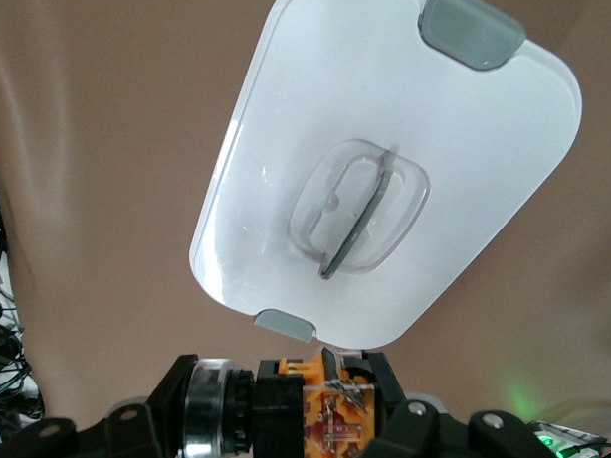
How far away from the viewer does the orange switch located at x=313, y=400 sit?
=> About 5.1 inches.
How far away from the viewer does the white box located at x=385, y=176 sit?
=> About 10.9 inches.
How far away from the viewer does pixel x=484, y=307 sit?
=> About 22.7 inches.
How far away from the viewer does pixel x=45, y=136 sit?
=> About 18.5 inches.
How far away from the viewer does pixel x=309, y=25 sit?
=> About 9.5 inches.
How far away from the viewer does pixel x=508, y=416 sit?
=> About 4.0 inches.
